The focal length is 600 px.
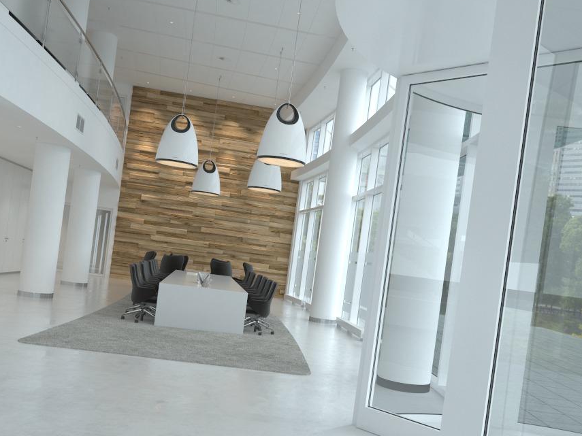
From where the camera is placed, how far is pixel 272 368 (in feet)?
24.6

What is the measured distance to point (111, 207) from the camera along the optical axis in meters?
21.2

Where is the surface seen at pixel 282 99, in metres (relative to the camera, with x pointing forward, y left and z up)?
(20.60, 0.26, 3.93)

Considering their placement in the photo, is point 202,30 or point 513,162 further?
point 202,30

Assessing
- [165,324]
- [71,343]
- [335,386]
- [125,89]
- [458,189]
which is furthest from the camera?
[125,89]

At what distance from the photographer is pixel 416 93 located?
17.3ft

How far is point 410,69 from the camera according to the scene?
5.19m

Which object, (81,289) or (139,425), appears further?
(81,289)

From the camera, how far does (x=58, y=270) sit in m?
21.0

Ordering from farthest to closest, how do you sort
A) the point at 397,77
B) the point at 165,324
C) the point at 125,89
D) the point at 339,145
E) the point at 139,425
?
the point at 125,89 → the point at 339,145 → the point at 165,324 → the point at 397,77 → the point at 139,425

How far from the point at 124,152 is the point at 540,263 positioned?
2052 centimetres

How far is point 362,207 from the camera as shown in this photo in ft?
48.4

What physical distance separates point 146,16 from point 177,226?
8.28 m

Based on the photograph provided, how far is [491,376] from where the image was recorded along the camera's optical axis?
219 centimetres

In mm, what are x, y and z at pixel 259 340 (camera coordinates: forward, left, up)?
(9913, 521, -2033)

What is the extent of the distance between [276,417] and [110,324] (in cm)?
517

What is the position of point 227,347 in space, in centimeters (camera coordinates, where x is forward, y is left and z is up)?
(871, 92, -189)

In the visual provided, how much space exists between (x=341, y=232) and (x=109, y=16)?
7.69 metres

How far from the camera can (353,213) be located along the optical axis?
15440 mm

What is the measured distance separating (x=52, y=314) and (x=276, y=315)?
607 cm

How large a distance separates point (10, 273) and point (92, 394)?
13.8 metres

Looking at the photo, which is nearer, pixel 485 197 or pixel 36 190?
pixel 485 197

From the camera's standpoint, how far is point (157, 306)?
400 inches
